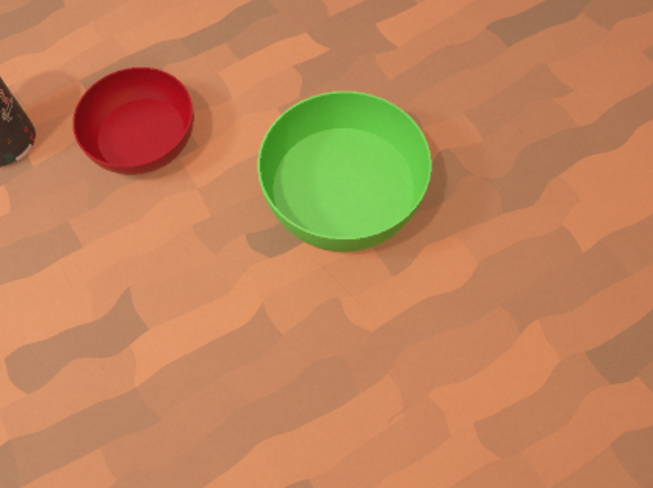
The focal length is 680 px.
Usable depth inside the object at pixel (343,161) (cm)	4 cm
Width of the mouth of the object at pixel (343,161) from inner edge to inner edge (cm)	12 cm
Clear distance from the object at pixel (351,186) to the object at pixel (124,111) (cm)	6 cm
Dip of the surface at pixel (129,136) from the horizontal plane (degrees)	0 degrees
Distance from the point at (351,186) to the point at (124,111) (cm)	20 cm
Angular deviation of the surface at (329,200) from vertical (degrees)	90 degrees
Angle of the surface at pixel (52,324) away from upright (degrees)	90 degrees
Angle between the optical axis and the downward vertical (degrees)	25 degrees
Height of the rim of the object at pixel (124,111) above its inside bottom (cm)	3 cm
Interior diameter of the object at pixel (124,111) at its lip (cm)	9 cm
